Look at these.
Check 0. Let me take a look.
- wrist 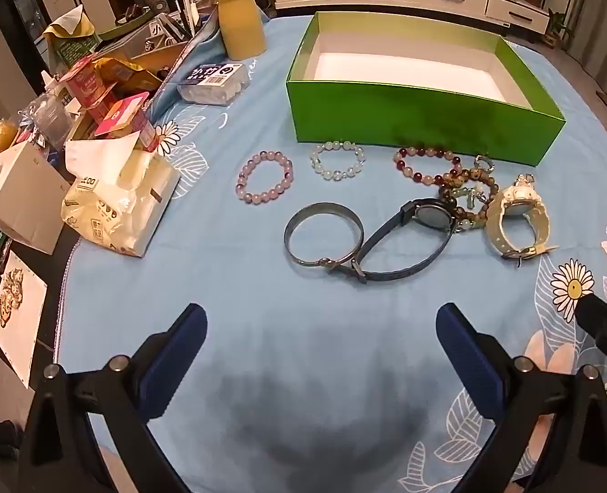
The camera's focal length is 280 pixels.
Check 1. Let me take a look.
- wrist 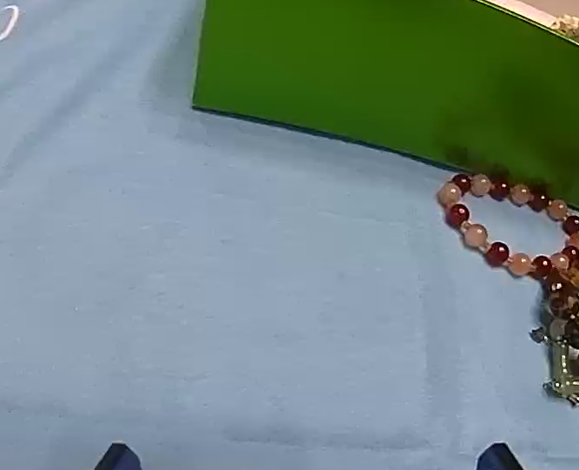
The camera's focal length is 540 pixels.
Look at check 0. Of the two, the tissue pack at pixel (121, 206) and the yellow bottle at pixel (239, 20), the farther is the yellow bottle.
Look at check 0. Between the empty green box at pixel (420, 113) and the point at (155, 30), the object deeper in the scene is the point at (155, 30).
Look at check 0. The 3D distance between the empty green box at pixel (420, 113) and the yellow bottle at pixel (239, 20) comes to 12 inches.
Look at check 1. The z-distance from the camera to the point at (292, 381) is 6 inches.
